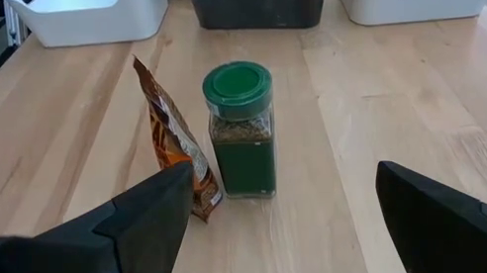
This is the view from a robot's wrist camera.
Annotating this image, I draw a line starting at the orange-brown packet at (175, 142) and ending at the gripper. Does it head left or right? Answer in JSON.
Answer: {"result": "right"}
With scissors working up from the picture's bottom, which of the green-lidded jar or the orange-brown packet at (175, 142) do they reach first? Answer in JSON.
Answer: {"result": "the orange-brown packet"}
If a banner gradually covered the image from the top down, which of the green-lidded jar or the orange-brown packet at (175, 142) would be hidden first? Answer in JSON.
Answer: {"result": "the green-lidded jar"}
